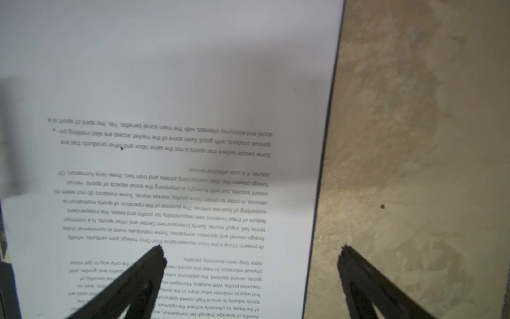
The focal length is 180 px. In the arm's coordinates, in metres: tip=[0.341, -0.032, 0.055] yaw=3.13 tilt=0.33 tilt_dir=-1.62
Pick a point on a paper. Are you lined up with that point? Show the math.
Paper: pixel (169, 121)
Spot straight below the gripper: (249, 223)
Offset right in the image ≈ -0.052 m
Offset up in the image ≈ 0.069 m
Image right, in the arm's axes = (cos(yaw), sin(yaw)) = (cos(3.13), sin(3.13)) = (-1.000, 0.012)
Image up, in the arm's axes = (-sin(yaw), cos(yaw)) = (-0.012, -1.000)
Move = offset right * image right + offset up * image up = -0.052 * (-1.000, 0.012) + 0.069 * (-0.012, -1.000) = (0.051, -0.070) m
Target = tip + move = (0.341, -0.032) + (0.051, -0.070) = (0.392, -0.102) m
Length of the move = sqrt(0.051^2 + (-0.070)^2) = 0.087 m
Lined up (within 0.02 m)? 0.087 >= 0.02, so no
